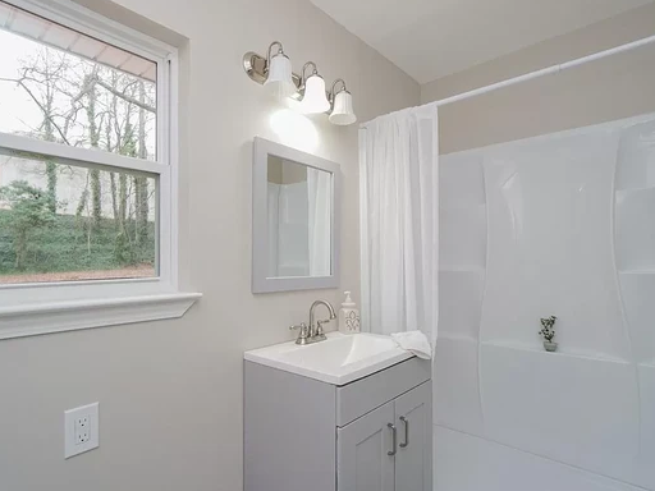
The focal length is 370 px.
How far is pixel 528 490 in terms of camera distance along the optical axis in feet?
6.21

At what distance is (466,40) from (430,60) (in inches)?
10.8

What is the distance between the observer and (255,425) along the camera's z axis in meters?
1.45

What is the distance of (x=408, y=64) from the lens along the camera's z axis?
99.6 inches

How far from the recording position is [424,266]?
1.81 m

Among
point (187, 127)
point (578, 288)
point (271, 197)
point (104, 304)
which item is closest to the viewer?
point (104, 304)

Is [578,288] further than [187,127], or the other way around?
[578,288]

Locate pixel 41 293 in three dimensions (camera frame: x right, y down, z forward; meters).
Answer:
(-0.83, 0.14, 1.11)

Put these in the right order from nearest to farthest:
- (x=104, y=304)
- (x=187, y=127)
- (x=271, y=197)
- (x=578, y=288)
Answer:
(x=104, y=304), (x=187, y=127), (x=271, y=197), (x=578, y=288)

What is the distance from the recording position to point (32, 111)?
1142 mm

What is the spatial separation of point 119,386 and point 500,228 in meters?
2.13

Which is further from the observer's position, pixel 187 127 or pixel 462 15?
pixel 462 15

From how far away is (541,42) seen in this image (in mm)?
2278

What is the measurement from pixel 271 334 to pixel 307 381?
407 millimetres

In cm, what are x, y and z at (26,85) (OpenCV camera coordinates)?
(-88, -47, 114)

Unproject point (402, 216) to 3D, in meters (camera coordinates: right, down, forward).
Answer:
(0.38, -0.15, 1.88)

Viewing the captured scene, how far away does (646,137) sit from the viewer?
1.84m

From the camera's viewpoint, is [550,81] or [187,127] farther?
[550,81]

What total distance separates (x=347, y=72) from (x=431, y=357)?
5.23 ft

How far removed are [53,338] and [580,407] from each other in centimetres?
240

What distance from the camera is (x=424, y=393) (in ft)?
5.43

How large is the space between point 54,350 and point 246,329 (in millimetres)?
641

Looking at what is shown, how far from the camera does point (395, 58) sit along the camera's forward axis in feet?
8.03
